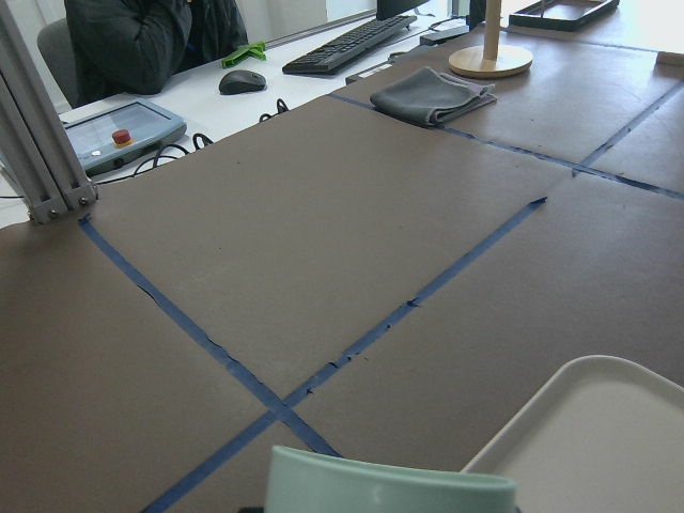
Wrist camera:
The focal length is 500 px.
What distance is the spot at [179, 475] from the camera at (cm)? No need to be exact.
Around 28 centimetres.
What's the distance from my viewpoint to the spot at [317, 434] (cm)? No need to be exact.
30 centimetres or so.
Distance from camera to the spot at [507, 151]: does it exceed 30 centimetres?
yes
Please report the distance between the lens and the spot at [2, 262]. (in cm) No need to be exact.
Approximately 48 centimetres.
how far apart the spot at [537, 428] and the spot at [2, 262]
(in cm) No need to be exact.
Around 49 centimetres, point to point.
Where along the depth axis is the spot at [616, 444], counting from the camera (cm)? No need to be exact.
Depth: 27 centimetres.
